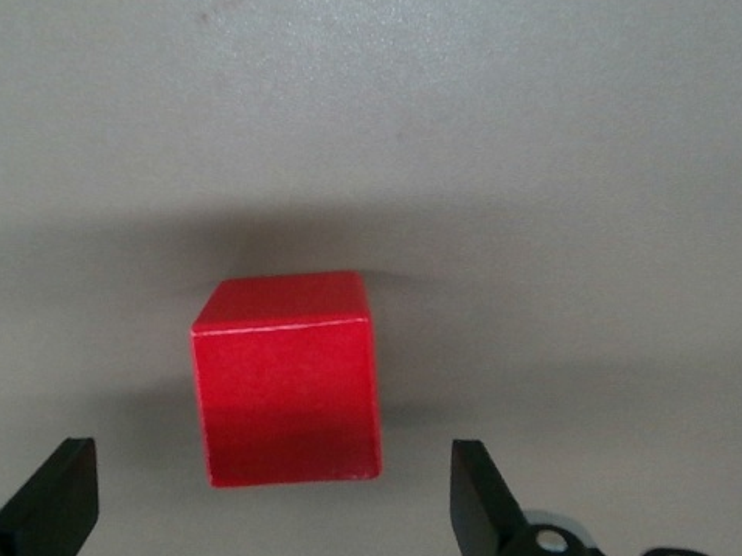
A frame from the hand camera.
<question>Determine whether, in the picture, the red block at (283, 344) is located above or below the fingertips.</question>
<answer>Above.</answer>
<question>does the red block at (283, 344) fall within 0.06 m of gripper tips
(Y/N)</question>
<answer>Y.</answer>
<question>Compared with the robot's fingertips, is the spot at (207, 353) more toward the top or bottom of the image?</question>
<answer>Top.</answer>
